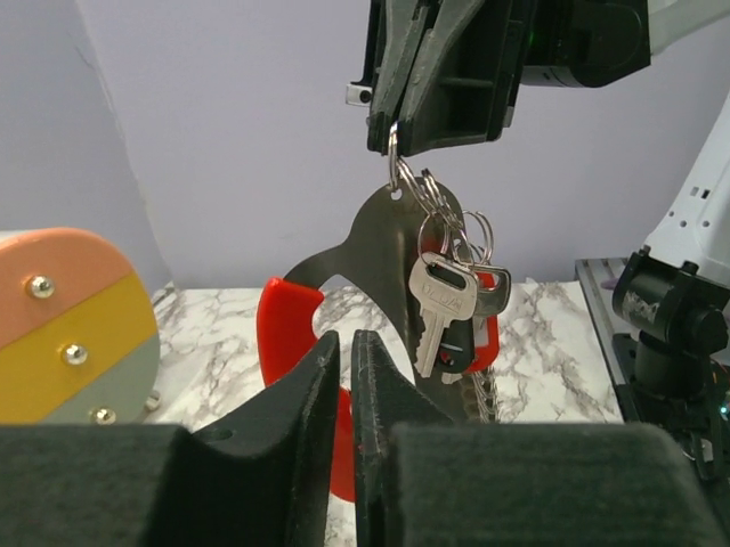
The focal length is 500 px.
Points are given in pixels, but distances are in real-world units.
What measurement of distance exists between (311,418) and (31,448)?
5.5 centimetres

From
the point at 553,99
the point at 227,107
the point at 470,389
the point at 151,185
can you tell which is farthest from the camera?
the point at 151,185

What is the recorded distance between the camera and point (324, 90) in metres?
0.751

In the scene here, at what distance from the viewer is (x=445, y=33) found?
17.1 cm

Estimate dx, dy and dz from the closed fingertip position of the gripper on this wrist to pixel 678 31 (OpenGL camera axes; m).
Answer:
(0.213, 0.181, -0.174)

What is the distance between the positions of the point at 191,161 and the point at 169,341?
0.314 meters

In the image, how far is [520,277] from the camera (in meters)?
0.815

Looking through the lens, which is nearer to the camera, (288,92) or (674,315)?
(674,315)

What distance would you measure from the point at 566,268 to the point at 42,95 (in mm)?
822

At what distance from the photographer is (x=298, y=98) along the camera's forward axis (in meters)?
0.764

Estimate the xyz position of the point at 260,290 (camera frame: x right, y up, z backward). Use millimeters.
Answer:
(-184, -29, -872)

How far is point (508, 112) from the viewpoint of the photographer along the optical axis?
0.225 metres

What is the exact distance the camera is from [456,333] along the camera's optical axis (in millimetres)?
172

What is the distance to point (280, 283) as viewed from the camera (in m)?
0.162

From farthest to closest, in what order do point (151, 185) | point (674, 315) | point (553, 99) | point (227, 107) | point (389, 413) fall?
point (151, 185) > point (227, 107) > point (553, 99) > point (674, 315) > point (389, 413)

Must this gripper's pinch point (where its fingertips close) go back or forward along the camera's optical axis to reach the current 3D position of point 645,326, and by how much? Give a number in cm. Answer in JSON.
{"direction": "forward", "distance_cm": 30.1}

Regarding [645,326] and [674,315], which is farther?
[645,326]

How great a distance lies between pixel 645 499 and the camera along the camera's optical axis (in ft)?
0.099

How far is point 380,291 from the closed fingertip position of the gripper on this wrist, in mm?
34

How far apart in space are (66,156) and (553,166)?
0.723 m

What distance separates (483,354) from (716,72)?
672 millimetres

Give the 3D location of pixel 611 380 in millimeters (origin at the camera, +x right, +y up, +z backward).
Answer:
(272, -118, -537)

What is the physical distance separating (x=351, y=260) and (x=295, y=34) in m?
0.653

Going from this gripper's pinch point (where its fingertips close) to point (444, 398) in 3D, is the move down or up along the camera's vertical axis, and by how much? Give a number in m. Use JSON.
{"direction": "down", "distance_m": 0.028}

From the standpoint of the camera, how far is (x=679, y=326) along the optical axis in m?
0.425

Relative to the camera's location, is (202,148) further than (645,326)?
Yes

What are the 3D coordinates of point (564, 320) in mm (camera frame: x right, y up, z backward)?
(264, -63, -651)
